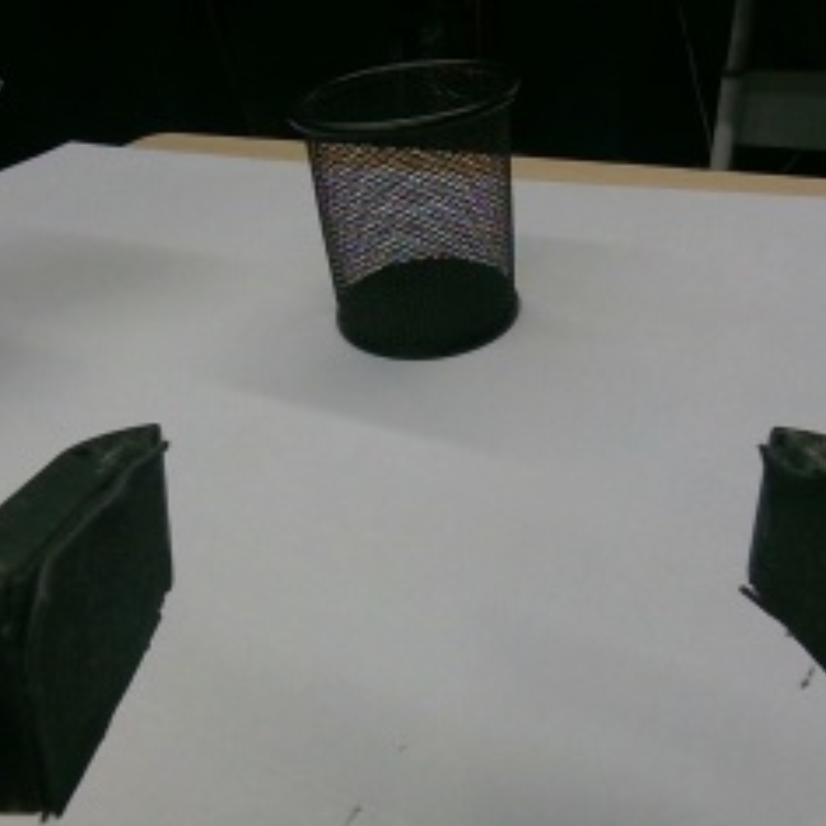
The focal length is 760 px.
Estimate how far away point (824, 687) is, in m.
0.184
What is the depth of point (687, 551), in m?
0.223
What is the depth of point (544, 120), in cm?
180.7
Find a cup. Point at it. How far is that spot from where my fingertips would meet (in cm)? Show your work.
Where the fingertips would meet: at (454, 463), depth ≈ 11.2 cm
Cup: at (404, 124), depth ≈ 25.9 cm
Ahead = object depth - fingertip depth = 25.9 - 11.2 = 14.7 cm
Right of the fingertips ≈ -0.5 cm
Down from the fingertips ≈ -10.7 cm
Distance = √(ahead² + right² + down²) = √(14.7² + (-0.5)² + (-10.7)²) = 18.2 cm
